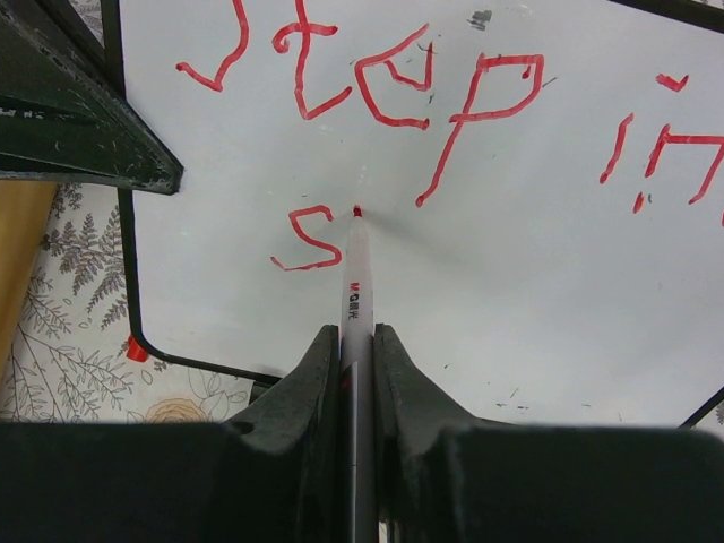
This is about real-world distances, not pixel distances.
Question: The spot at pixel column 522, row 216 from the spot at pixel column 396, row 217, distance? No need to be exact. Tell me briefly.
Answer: About 2 inches, straight-line.

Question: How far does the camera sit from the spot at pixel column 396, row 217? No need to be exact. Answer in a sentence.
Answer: I'd estimate 8 inches.

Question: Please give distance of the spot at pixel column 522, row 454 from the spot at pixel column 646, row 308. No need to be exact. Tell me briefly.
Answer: ~8 inches

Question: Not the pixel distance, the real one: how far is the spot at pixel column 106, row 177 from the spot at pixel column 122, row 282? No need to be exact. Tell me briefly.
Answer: Somewhere around 5 inches.

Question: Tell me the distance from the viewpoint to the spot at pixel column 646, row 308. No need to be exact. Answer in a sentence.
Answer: I'd say 8 inches.

